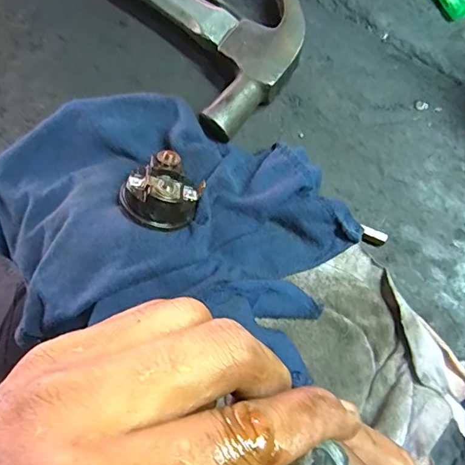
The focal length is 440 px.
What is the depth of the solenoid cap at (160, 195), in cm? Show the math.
Edges: (121, 209), (181, 157)
Actual span: about 4.8 cm
Span in the image = sqrt((181 - 121)^2 + (209 - 157)^2) = 79 px
Distance from the camera = focal length * actual span / span in the image = 440 * 4.8 / 79 = 26.7 cm
